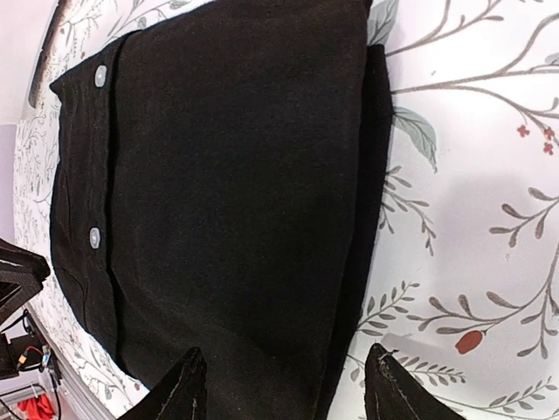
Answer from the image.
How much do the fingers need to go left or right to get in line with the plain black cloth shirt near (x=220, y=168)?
0.9 in to the left.
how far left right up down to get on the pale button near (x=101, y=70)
3.8 in to the left; 3.9 in up.
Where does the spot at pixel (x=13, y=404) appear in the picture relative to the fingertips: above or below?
Below.
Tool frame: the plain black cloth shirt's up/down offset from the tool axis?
2.2 in up.
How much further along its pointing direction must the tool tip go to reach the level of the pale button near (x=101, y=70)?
3.4 in.
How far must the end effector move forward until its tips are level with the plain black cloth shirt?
1.5 in.
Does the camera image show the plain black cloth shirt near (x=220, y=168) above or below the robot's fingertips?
Above.
